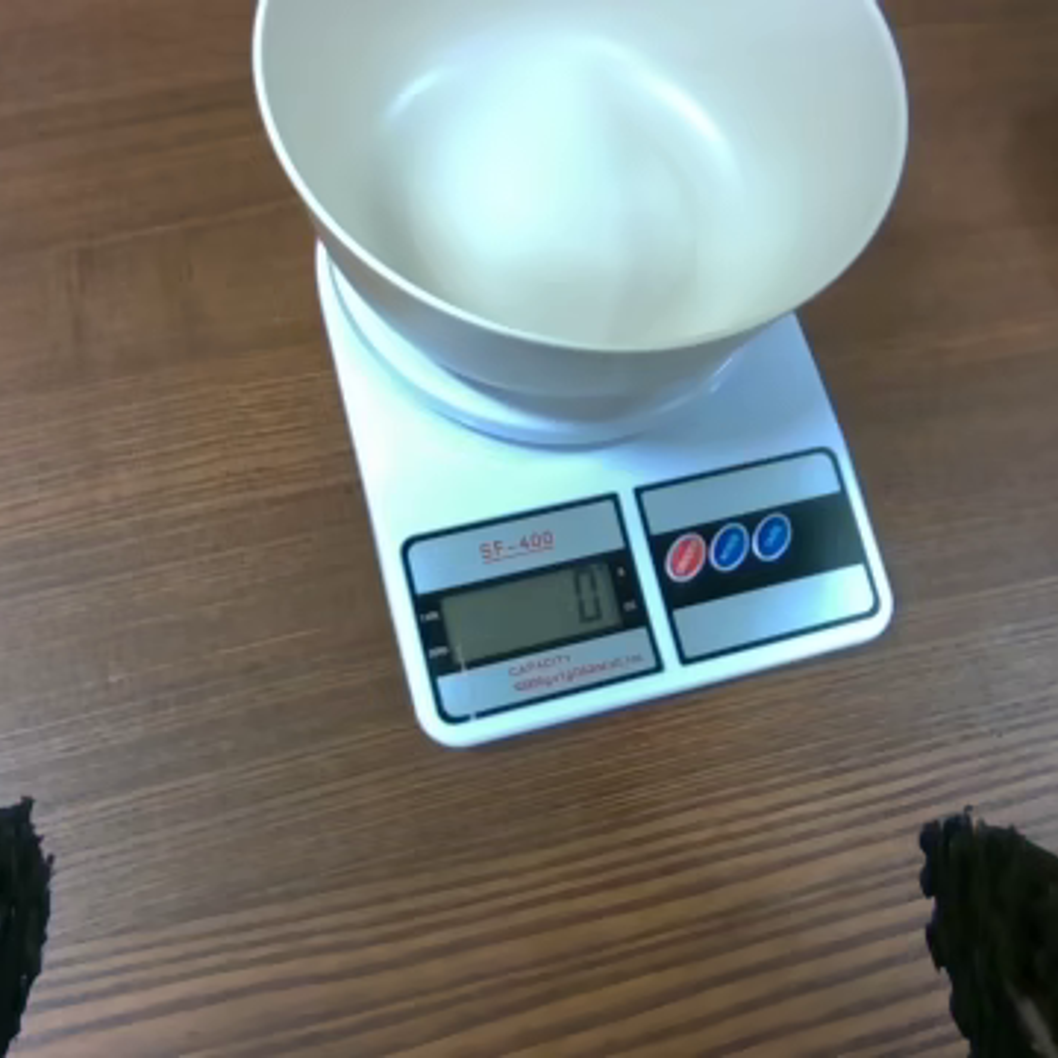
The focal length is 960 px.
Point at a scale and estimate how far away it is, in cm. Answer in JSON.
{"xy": [630, 556], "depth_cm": 28.8}
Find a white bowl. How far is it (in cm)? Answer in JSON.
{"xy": [598, 171], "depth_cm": 30.2}
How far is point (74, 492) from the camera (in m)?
0.298
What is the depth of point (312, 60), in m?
0.250
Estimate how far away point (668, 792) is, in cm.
28.9
